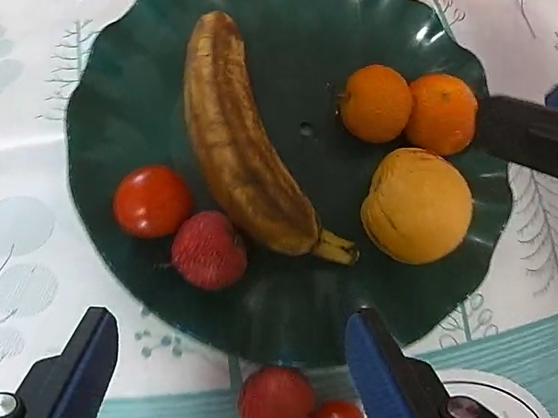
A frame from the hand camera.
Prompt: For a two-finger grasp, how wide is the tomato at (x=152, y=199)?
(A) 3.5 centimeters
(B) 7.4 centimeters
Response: (A)

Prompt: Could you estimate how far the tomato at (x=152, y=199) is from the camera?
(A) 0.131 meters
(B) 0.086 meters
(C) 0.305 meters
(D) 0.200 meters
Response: (D)

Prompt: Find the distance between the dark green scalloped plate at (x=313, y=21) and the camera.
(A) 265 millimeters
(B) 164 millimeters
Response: (A)

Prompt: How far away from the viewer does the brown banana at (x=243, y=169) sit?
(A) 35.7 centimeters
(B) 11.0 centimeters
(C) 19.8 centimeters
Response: (C)

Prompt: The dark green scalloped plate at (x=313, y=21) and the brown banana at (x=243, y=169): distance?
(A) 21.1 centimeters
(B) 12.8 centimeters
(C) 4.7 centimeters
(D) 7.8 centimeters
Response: (B)

